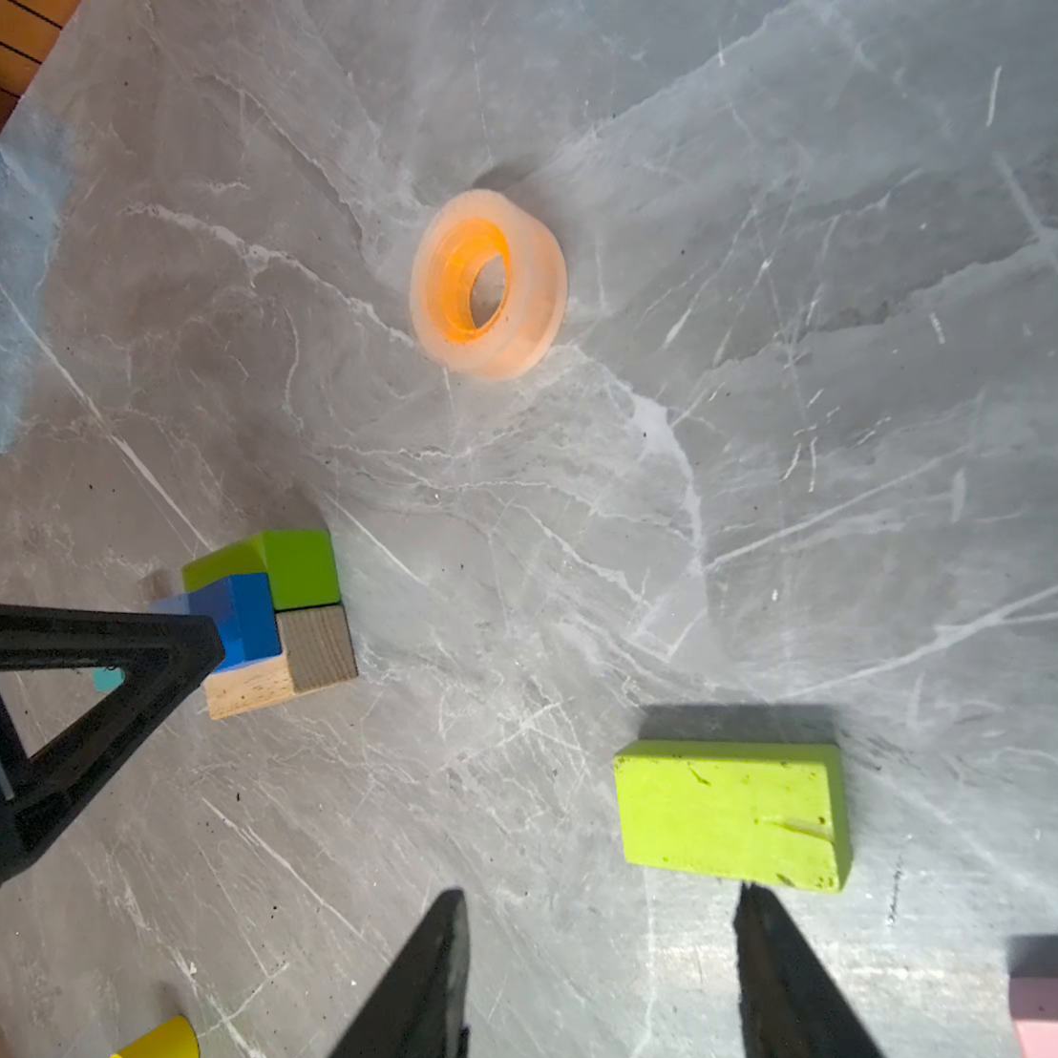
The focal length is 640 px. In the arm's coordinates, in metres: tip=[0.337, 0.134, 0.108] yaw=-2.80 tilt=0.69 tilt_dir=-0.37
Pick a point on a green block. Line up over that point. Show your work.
Green block: at (724, 809)
Where the gripper would land: (768, 758)
Offset right in the image ≈ -0.012 m
Offset up in the image ≈ -0.015 m
Image right, in the arm's axes = (cos(yaw), sin(yaw)) = (cos(-2.80), sin(-2.80)) = (-0.942, -0.335)
Image up, in the arm's axes = (-sin(yaw), cos(yaw)) = (0.335, -0.942)
Move = offset right × image right + offset up × image up = -0.012 × (-0.942, -0.335) + (-0.015) × (0.335, -0.942) = (0.006, 0.018) m
New position = tip + move = (0.337, 0.134) + (0.006, 0.018) = (0.343, 0.152) m
Length of the move = √(0.006² + 0.018²) = 0.019 m
Lined up before moving (within 0.02 m)? 0.019 < 0.02, so yes
